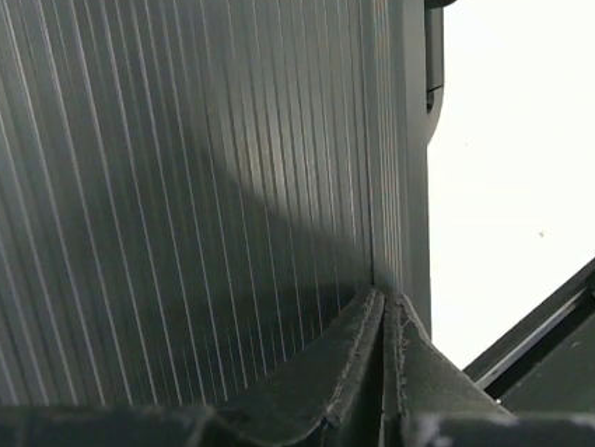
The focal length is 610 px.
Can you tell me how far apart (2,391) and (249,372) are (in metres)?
0.053

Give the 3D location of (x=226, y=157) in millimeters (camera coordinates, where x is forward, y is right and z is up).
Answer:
(145, -16, 15)

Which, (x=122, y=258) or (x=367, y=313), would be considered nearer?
(x=367, y=313)

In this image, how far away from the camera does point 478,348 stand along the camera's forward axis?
0.990 feet

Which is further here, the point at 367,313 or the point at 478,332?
the point at 478,332

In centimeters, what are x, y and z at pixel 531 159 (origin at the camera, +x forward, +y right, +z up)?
(28.0, 11.3, 3.1)

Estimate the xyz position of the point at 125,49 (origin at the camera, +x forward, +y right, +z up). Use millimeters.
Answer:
(134, -35, 36)

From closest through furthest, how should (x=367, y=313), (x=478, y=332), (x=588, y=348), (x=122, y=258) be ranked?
(x=367, y=313), (x=122, y=258), (x=478, y=332), (x=588, y=348)

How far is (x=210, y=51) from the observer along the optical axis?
0.139m

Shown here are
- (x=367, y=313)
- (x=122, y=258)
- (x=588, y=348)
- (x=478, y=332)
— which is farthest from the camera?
(x=588, y=348)

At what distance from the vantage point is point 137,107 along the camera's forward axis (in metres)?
0.137

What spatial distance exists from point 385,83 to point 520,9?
14.0 centimetres

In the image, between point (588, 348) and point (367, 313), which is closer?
point (367, 313)

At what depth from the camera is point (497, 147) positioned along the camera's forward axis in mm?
271

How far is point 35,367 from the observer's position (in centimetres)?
14.1

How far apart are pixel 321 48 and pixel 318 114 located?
16 millimetres

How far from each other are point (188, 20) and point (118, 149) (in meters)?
0.031

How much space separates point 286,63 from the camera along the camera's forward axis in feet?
0.476

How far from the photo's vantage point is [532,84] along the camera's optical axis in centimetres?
26.8

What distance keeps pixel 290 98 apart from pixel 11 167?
6.0 centimetres

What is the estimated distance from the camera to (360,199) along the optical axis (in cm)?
15.7

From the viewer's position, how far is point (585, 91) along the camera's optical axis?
0.280m

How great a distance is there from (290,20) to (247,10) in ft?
0.033
